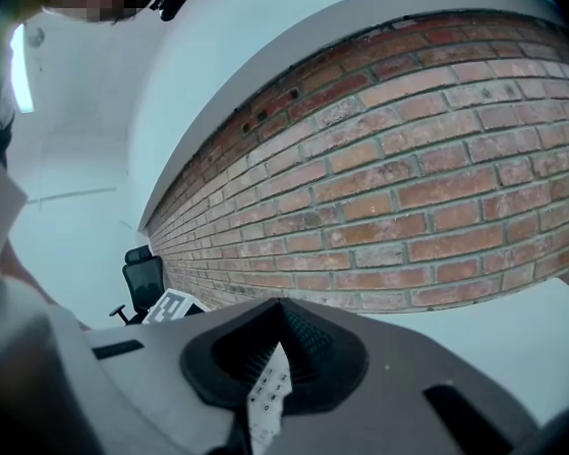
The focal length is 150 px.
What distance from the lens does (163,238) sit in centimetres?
124.6

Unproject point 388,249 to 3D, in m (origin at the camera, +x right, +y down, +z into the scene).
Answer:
(0.228, 0.050, 0.300)

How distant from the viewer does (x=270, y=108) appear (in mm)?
390

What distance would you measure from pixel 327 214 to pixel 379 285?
21.5 centimetres

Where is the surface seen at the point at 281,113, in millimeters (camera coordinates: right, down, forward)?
(-9, -322, 375)

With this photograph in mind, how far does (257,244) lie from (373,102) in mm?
514

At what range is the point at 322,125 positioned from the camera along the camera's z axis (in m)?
0.327

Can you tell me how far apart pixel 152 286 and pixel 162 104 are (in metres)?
1.685

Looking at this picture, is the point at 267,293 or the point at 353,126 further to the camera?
the point at 267,293

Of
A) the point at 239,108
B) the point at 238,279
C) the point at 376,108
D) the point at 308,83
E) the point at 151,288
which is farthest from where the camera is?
the point at 151,288

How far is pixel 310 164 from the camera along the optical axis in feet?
1.192

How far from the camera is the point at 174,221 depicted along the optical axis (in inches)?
37.82

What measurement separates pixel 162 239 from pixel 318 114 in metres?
1.639

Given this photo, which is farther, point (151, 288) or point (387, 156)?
point (151, 288)

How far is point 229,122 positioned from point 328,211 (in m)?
0.485

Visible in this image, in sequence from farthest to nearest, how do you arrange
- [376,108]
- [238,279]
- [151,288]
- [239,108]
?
[151,288]
[238,279]
[239,108]
[376,108]

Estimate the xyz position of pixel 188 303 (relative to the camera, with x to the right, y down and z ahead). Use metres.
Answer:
(-0.113, 0.091, 0.155)

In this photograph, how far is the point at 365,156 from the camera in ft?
0.956

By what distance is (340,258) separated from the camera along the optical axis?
367 millimetres

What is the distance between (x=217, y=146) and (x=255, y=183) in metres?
0.272

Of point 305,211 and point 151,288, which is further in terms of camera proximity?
point 151,288

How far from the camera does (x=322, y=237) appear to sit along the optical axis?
38.4 centimetres

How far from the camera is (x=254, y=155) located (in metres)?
0.456
